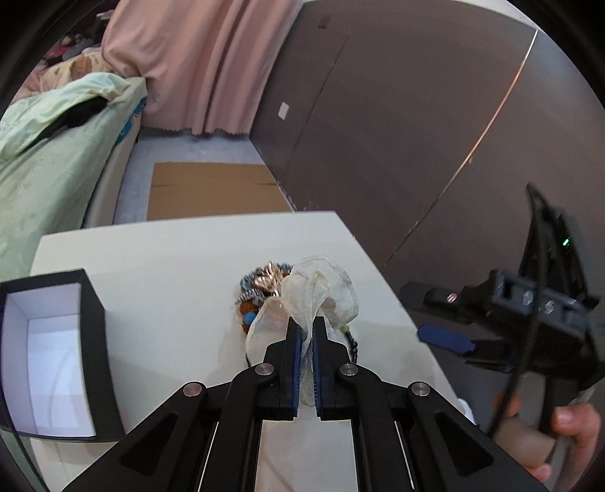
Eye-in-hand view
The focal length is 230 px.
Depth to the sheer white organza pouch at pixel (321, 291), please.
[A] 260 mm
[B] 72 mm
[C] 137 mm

[C] 137 mm

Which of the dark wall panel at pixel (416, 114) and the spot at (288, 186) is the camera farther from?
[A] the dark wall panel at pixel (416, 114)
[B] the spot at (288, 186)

[B] the spot at (288, 186)

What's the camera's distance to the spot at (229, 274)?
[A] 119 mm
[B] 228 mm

[B] 228 mm

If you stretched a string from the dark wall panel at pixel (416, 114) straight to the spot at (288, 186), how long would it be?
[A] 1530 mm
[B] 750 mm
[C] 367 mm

[B] 750 mm

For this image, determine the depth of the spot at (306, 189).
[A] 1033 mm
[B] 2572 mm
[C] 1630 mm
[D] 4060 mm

[A] 1033 mm

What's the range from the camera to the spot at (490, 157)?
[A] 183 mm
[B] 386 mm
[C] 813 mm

[B] 386 mm

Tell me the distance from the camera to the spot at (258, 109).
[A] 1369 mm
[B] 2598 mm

[A] 1369 mm

